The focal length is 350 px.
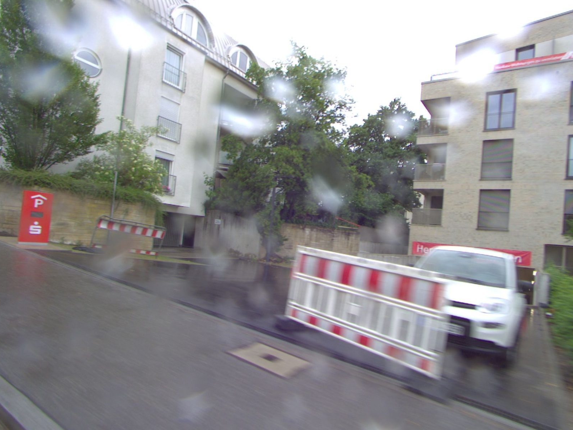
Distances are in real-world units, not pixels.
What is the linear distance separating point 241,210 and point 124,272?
9.53 meters

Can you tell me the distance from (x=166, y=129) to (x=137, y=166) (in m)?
4.75

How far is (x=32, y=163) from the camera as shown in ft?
45.3

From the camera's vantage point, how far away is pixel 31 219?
32.1 ft

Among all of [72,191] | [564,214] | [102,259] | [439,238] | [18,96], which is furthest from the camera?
[439,238]

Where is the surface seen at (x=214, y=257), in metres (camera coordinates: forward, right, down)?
(20.05, -4.02, 2.29)

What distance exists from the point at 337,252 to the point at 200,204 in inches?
372

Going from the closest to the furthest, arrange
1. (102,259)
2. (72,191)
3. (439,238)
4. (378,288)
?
1. (378,288)
2. (102,259)
3. (72,191)
4. (439,238)

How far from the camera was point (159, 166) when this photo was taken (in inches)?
625

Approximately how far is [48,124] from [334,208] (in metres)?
16.7

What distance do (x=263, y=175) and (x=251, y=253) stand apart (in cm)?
433

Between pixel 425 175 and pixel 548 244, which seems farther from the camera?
pixel 425 175

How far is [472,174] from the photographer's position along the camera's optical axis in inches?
826

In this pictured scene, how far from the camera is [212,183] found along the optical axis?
71.4ft

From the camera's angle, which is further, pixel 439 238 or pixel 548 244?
pixel 439 238

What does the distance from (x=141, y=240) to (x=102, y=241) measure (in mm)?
1488

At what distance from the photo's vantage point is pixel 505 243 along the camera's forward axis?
1958 cm

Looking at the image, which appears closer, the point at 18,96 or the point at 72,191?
the point at 72,191

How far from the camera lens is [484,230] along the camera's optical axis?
20.2 m

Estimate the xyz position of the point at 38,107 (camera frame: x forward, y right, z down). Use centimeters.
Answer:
(1328, -884, -368)

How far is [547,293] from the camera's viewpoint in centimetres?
1146

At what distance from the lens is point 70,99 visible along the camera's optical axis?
12.9 metres

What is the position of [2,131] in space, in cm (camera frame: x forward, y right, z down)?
(1346, -1023, -289)
